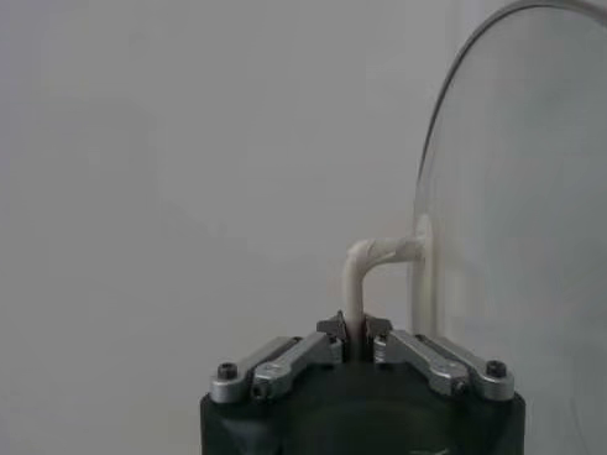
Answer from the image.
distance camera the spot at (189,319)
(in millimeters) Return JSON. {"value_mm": 561}
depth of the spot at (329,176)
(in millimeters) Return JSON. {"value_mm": 550}
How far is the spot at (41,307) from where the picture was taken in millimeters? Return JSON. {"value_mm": 552}
